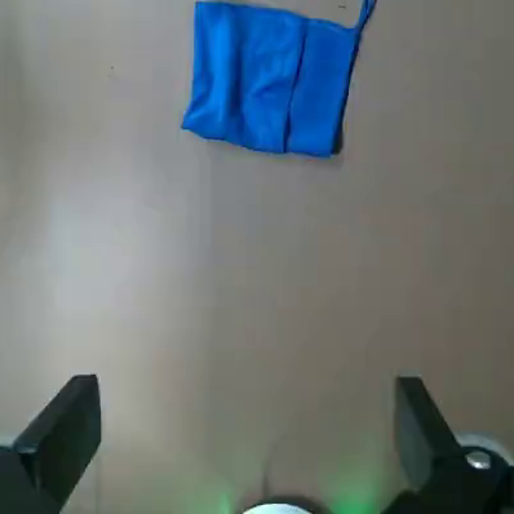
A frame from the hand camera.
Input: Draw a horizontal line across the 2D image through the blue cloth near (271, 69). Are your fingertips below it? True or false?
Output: true
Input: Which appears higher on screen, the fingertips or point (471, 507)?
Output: the fingertips
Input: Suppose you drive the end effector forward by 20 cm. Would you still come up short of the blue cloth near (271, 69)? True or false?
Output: true
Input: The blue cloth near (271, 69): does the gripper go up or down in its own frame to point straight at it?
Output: up
